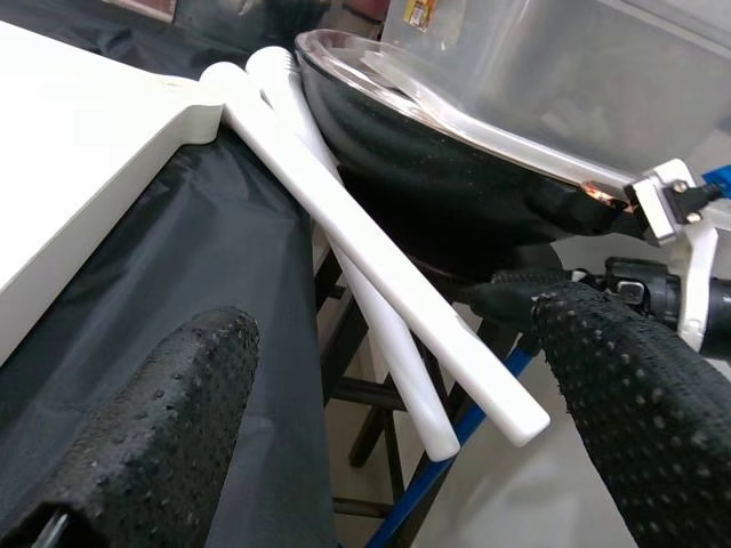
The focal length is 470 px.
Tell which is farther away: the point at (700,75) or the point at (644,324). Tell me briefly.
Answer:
The point at (700,75) is further.
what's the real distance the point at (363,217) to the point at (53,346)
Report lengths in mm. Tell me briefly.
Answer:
Around 217 millimetres, point to point.
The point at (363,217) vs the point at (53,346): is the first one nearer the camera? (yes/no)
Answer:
no
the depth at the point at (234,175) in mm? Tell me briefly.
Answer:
Maybe 364 millimetres.
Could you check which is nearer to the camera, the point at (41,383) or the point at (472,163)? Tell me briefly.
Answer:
Looks like the point at (41,383).
